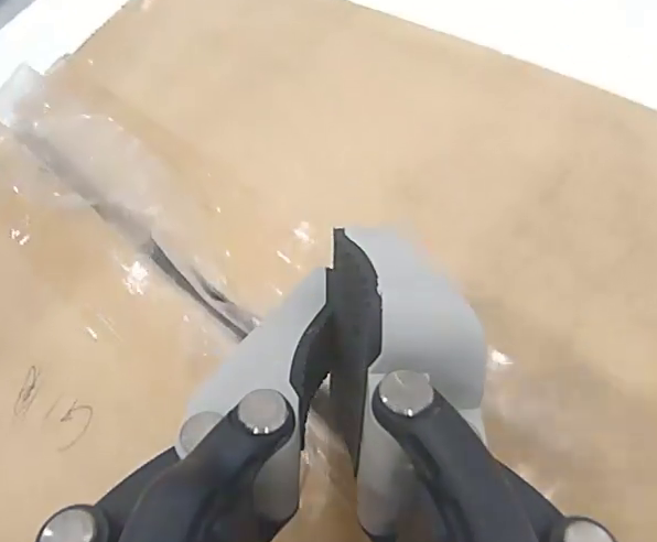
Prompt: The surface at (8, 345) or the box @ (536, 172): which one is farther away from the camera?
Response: It would be the surface at (8, 345).

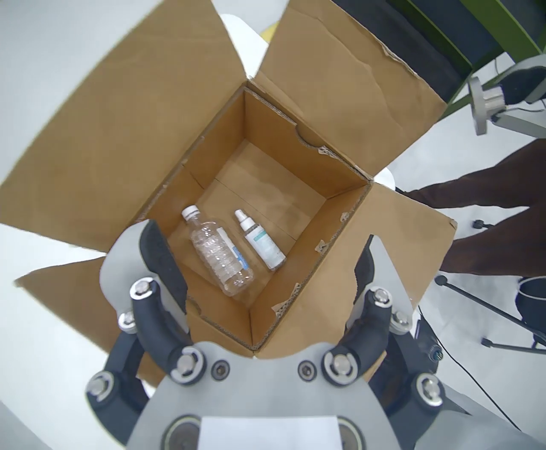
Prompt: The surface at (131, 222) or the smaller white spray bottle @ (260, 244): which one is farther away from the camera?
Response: It would be the smaller white spray bottle @ (260, 244).

